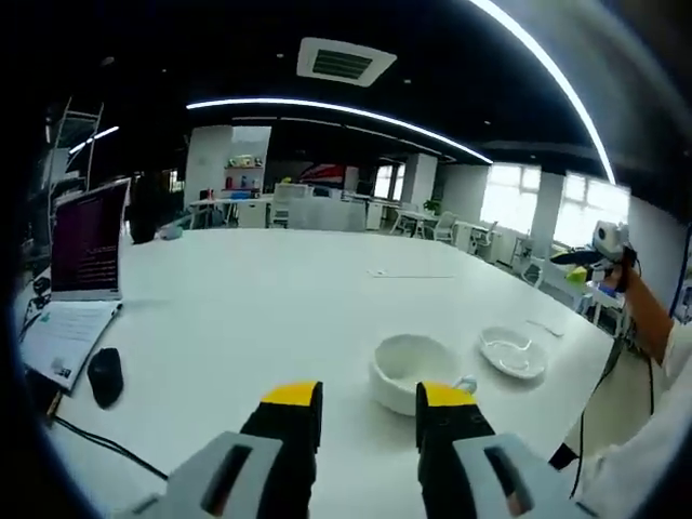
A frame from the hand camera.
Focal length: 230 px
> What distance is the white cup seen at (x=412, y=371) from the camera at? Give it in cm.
about 26.3 centimetres
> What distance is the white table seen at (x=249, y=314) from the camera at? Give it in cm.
about 35.5 centimetres
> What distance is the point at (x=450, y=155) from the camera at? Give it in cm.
about 458.4 centimetres
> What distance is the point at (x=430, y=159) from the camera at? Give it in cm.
about 486.8 centimetres
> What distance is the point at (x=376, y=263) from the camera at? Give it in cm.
about 72.1 centimetres
